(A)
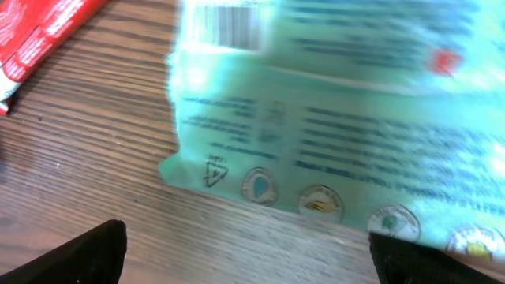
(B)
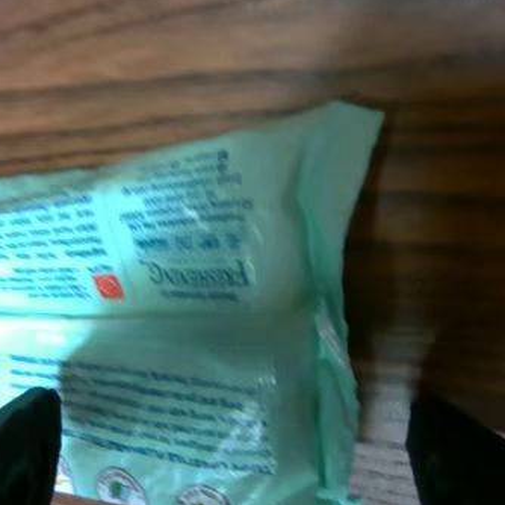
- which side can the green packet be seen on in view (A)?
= right
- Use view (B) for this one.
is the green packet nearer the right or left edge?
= left
